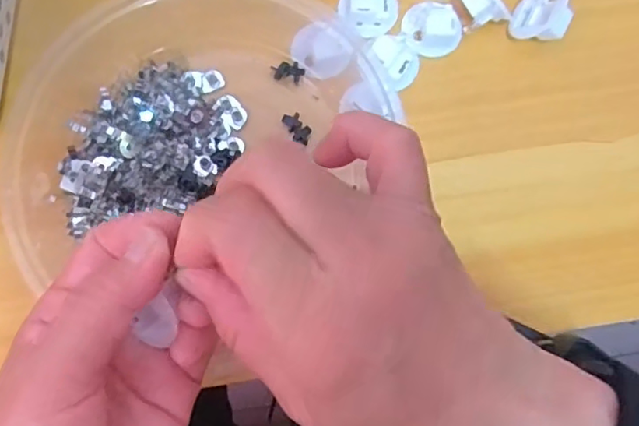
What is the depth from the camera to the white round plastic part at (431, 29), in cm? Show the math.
Edge pixels: (400, 29), (463, 29)
True size across the line of sight ≈ 3.4 cm
Size in the image = 463 - 400 = 63 px
Focal length ≈ 590 px
Depth = focal length × true size / size in the image = 590 × 3.4 / 63 = 31.8 cm
